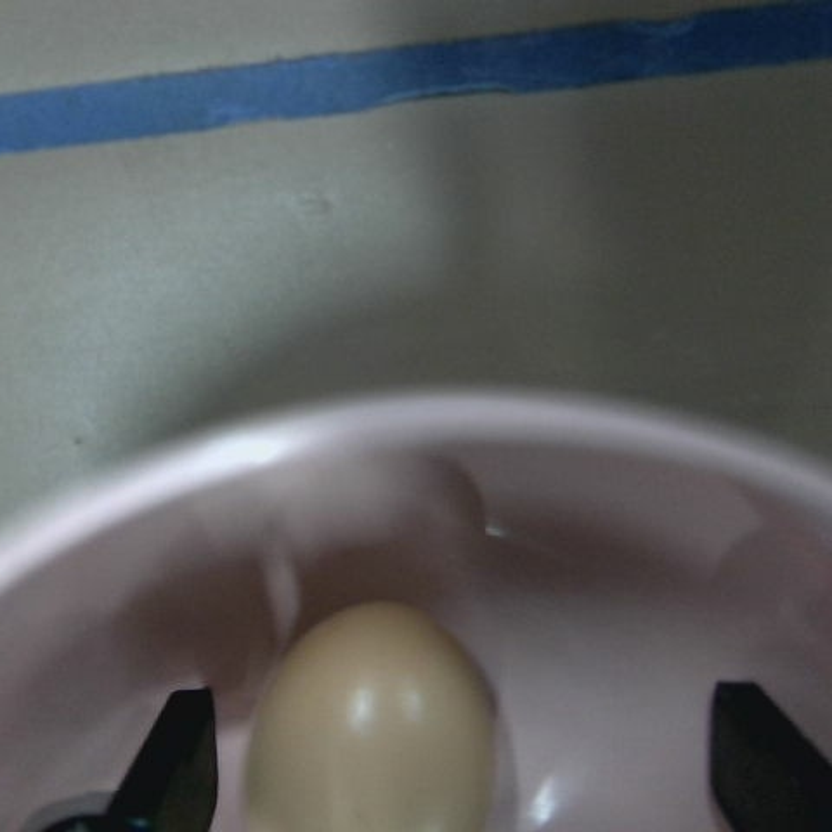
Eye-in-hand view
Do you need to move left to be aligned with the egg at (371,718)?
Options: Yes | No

Yes

